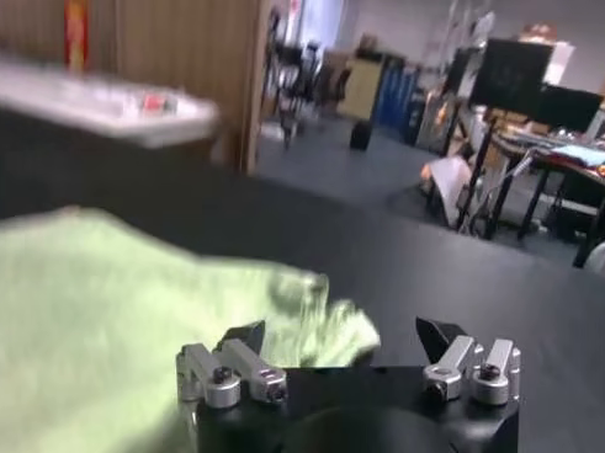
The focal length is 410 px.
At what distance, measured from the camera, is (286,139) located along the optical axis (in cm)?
480.3

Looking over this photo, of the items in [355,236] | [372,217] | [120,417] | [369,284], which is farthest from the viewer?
[372,217]

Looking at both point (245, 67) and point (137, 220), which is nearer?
point (137, 220)

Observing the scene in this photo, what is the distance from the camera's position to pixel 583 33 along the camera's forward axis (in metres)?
5.679

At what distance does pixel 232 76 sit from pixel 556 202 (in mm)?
3098

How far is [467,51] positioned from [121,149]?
2701 mm

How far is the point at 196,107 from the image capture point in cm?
109.1

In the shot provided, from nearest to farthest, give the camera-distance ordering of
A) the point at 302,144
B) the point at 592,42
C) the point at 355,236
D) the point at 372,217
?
1. the point at 355,236
2. the point at 372,217
3. the point at 302,144
4. the point at 592,42

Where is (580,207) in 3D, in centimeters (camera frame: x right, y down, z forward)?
(232.1, -16.0, 324.6)

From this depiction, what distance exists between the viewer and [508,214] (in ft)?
11.027

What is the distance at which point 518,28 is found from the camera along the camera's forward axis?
233.19 inches

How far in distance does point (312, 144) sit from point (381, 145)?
126.0cm

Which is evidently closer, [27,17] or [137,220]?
[137,220]

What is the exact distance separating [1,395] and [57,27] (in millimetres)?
2006

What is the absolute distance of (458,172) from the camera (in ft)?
10.467

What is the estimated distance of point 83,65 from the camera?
1.356 meters

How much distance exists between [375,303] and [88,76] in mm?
1260

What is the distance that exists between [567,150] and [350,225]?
1.586m

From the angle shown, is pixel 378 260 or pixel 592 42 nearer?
pixel 378 260

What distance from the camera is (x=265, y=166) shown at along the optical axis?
3.662 metres

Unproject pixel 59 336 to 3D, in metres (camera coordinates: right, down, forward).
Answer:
(-0.145, 0.066, 0.248)

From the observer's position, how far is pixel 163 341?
0.257 m

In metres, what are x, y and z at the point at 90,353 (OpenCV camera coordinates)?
(-0.122, 0.073, 0.237)
